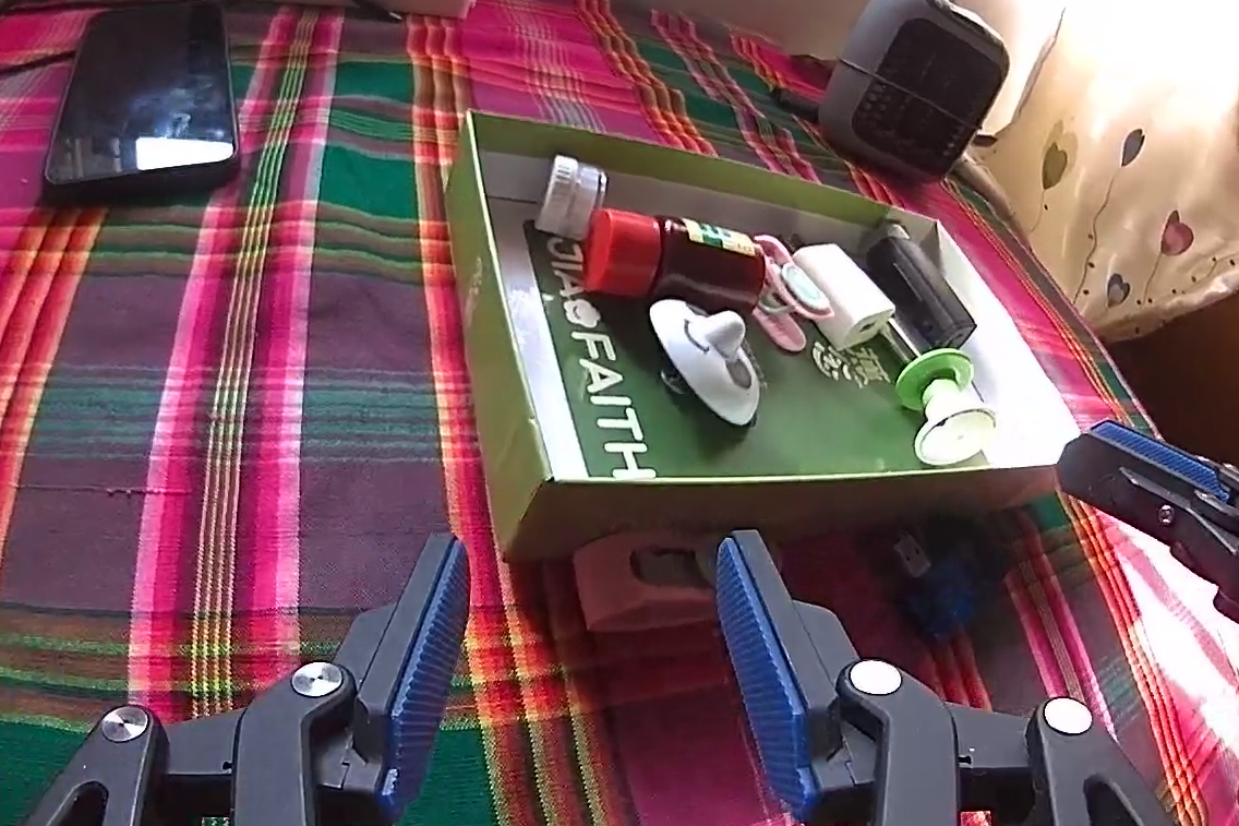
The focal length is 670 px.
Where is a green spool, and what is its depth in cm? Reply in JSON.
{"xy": [946, 405], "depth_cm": 21.6}
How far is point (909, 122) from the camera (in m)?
0.392
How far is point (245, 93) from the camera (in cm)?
24.2
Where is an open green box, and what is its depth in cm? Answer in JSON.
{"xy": [700, 509], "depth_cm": 14.8}
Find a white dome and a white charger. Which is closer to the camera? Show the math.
White dome: at (706, 350), depth: about 18.8 cm
White charger: at (847, 290), depth: about 24.7 cm
Comparison: 18.8 < 24.7
Answer: white dome
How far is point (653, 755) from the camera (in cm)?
13.5
